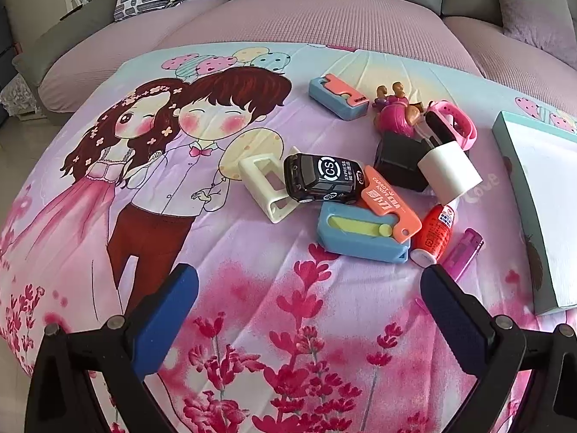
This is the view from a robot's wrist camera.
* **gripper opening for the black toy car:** 33 mm
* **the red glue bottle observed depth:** 175 mm
